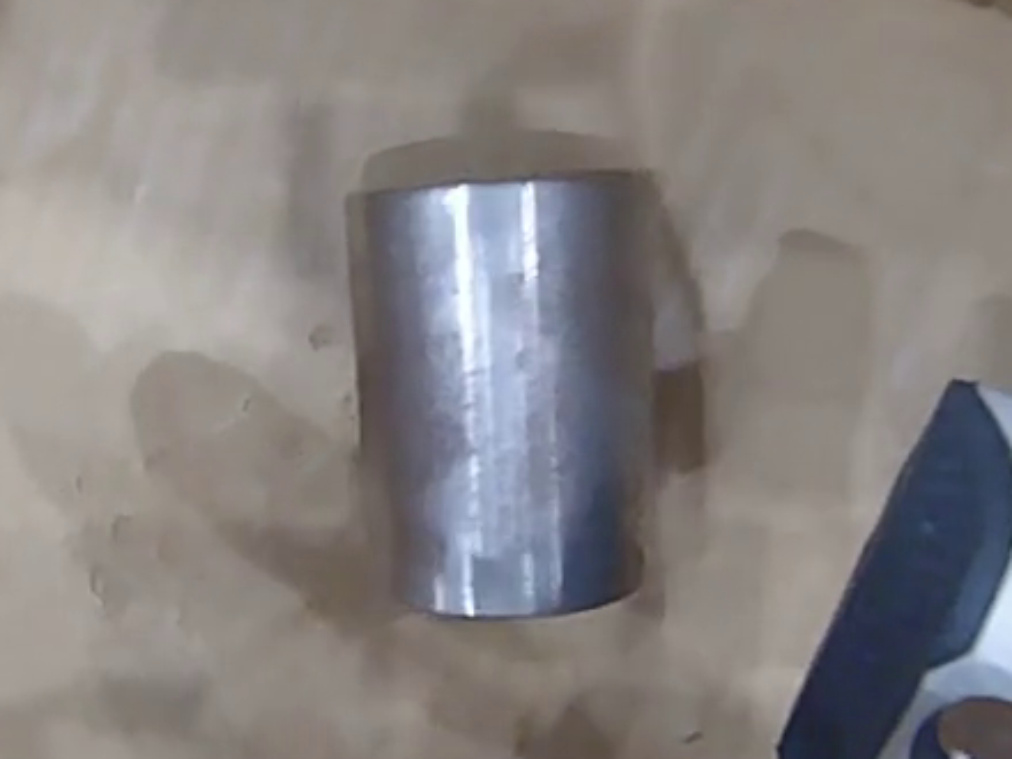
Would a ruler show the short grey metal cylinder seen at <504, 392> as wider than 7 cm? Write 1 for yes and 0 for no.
0
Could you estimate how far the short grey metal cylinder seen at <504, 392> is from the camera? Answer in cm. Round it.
13 cm
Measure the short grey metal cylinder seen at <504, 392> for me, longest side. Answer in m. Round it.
0.05 m
